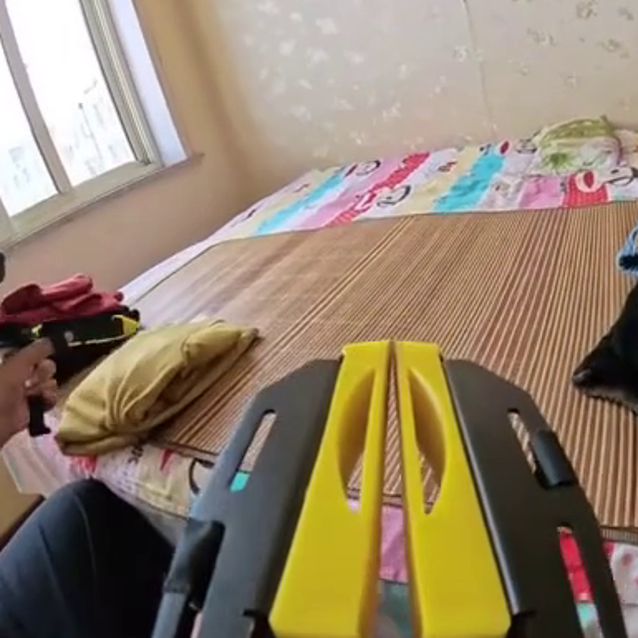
Out of the spot at 600,315 and the spot at 222,14, the one further from the camera is the spot at 222,14.
The distance between the camera and the spot at 527,73 comes out to 1.51 metres.
Comparing the spot at 169,251 and the spot at 569,193, the more distant object is the spot at 169,251.
In this image, the depth of the spot at 420,5 is roughly 1.58 metres.
The range from the camera to the spot at 438,45 is 1.63 metres.
